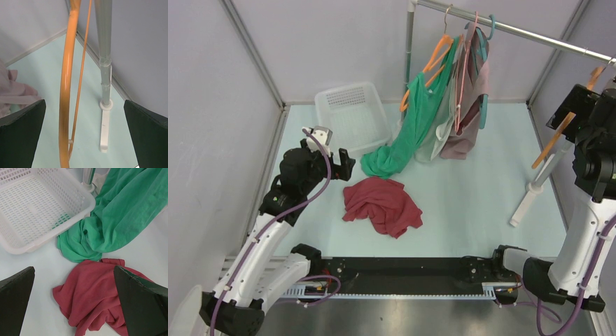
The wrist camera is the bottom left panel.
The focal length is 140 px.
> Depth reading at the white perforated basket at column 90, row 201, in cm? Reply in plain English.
Roughly 37.7 centimeters from the viewpoint.
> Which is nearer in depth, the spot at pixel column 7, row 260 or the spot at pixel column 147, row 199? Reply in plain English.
It looks like the spot at pixel column 147, row 199 is nearer.
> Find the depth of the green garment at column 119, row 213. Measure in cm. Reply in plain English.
32.8 centimeters, roughly.
